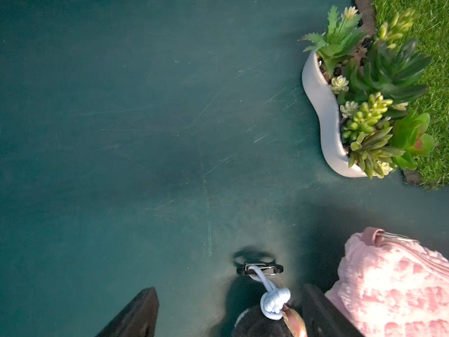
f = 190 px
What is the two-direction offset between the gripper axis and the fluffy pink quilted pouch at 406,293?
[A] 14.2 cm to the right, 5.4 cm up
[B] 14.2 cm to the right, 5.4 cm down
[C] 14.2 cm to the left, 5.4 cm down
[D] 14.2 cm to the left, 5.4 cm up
B
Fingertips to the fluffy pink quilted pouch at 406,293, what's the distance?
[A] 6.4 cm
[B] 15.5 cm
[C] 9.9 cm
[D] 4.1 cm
B
